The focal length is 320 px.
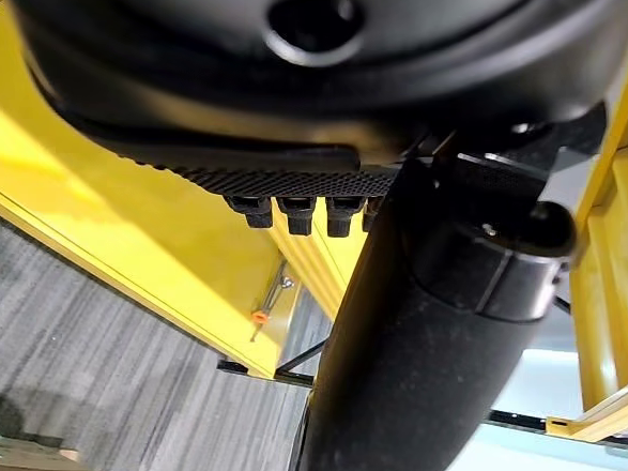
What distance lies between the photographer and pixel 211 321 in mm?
658

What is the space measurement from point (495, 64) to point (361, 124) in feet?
0.070

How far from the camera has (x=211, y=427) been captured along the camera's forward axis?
0.941 metres

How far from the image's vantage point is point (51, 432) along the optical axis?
59.7 cm

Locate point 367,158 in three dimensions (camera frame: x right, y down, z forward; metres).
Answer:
(0.011, -0.015, 0.067)

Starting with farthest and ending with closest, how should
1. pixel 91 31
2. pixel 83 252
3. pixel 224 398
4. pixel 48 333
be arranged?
pixel 224 398
pixel 48 333
pixel 83 252
pixel 91 31

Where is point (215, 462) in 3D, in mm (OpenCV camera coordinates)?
(-294, 682, 959)

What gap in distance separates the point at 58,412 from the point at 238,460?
25.18 inches

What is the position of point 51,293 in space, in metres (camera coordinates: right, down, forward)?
(-0.470, 0.106, 0.603)

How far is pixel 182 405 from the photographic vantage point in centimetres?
85.4

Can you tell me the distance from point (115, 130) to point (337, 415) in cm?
8.1

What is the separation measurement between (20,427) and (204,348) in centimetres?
41.3

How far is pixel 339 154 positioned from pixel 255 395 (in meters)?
1.221

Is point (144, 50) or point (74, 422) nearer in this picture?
point (144, 50)

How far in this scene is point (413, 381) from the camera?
71 millimetres

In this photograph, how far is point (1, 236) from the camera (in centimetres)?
54.3

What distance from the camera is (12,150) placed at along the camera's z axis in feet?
1.293

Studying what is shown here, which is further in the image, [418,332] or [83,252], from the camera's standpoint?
[83,252]

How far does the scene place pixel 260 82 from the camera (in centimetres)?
5.3

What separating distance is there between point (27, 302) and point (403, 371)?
2.357 feet

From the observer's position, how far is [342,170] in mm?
69

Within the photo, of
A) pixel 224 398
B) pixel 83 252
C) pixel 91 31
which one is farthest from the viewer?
pixel 224 398
